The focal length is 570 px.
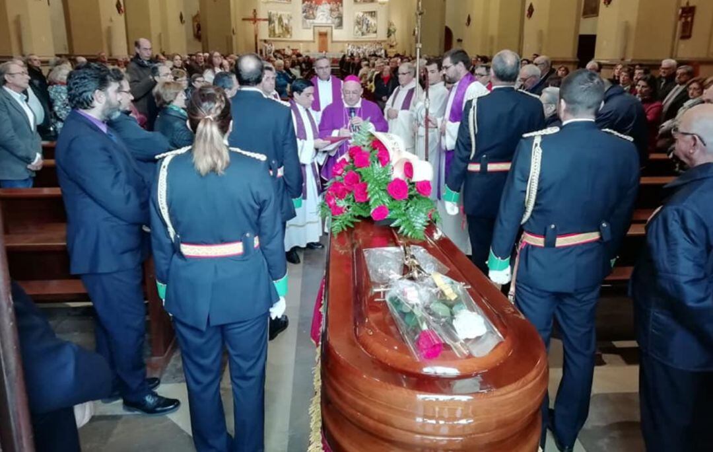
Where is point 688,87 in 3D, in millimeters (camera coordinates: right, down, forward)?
(3597, -1500, 6203)

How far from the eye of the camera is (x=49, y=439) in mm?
1481

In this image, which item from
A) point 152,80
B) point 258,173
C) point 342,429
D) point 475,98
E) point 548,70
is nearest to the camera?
point 342,429

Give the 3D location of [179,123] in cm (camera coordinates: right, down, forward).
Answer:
(-117, -68, 379)

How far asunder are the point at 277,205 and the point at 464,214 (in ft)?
7.14

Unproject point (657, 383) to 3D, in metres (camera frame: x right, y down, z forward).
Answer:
(1.21, 0.63, 2.30)

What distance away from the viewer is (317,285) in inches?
187

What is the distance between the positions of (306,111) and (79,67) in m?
2.70

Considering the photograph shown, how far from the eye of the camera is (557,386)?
3309mm

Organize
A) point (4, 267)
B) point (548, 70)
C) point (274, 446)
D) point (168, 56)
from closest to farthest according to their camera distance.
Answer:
point (4, 267) < point (274, 446) < point (548, 70) < point (168, 56)

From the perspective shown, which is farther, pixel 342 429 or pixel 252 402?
pixel 252 402

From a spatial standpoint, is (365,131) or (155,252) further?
(365,131)

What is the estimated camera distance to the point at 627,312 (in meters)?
4.32

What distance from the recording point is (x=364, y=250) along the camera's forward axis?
92.8 inches

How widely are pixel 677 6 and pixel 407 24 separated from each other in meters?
19.6

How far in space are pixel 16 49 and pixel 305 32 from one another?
26.2 m

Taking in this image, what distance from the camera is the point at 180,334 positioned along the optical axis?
2420 mm

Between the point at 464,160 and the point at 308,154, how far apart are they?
5.87ft

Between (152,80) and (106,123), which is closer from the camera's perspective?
(106,123)

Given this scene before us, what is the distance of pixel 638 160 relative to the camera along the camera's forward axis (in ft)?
8.55

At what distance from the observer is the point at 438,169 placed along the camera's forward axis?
5.51m

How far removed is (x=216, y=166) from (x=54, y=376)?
1037mm

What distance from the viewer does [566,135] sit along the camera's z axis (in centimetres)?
245
